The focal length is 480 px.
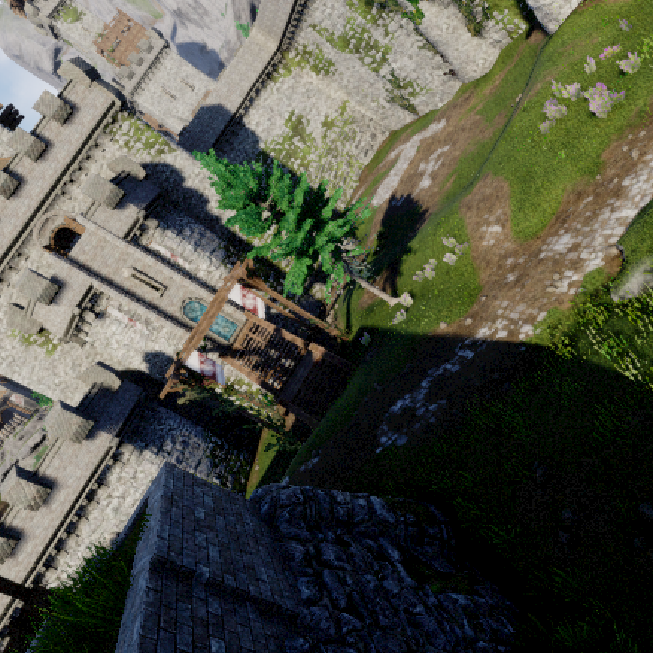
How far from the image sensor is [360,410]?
16.9 m

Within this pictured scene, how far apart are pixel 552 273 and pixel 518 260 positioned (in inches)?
87.5

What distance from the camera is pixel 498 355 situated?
14.4m

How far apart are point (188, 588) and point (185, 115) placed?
8094 centimetres

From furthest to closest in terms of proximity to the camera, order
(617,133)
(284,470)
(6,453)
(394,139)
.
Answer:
1. (6,453)
2. (394,139)
3. (284,470)
4. (617,133)

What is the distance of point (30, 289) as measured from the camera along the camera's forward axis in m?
28.6

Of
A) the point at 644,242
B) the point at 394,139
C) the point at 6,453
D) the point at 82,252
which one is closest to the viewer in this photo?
the point at 644,242

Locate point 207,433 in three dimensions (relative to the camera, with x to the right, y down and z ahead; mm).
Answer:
(-7828, 7040, 32150)

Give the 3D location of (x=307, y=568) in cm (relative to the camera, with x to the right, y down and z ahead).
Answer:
(-28, 370, 743)

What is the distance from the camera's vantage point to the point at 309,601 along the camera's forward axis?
266 inches

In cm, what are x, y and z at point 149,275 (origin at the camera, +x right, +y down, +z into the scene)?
(-1145, -338, 3130)

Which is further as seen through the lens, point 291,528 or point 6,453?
point 6,453

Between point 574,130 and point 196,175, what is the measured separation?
1020 inches

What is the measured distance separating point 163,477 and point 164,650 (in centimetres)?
394

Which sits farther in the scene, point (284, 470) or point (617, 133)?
point (284, 470)

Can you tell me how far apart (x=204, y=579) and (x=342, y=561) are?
2.83m

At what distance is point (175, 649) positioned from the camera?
4590 mm

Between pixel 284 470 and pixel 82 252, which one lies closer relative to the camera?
pixel 284 470

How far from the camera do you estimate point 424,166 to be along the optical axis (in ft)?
108

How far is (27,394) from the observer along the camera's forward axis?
69201mm

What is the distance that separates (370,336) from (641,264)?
42.1ft

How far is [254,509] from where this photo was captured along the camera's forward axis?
9.14m

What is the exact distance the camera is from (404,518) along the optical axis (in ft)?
33.9
